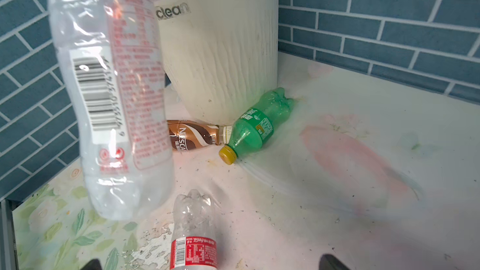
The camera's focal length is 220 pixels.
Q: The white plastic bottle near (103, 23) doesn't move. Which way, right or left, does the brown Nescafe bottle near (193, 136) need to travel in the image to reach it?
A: left
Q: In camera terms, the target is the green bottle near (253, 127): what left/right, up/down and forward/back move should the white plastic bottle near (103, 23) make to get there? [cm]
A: right: 12.9 centimetres / down: 3.5 centimetres / forward: 25.7 centimetres
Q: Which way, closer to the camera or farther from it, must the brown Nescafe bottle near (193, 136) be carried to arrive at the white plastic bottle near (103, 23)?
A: closer
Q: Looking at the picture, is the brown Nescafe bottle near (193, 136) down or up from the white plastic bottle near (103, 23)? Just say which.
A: down
